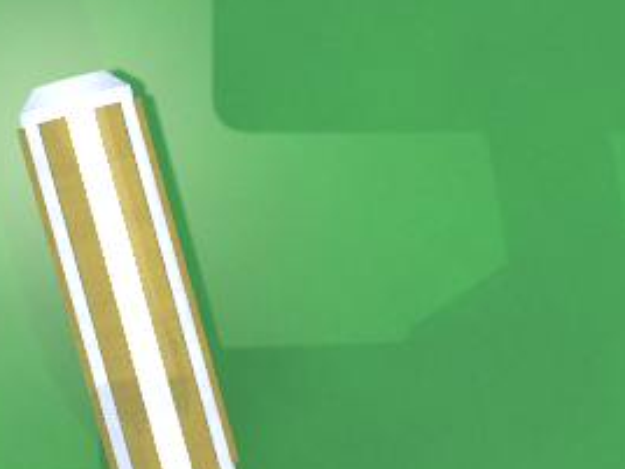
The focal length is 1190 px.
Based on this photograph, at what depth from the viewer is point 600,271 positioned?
0.616ft

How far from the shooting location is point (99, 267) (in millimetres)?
164

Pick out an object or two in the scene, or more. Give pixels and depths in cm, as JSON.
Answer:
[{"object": "screwdriver", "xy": [134, 313], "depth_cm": 16.6}]

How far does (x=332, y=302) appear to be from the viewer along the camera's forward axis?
0.185 m

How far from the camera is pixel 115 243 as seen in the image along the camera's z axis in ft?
0.539

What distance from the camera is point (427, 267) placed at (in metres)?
0.186
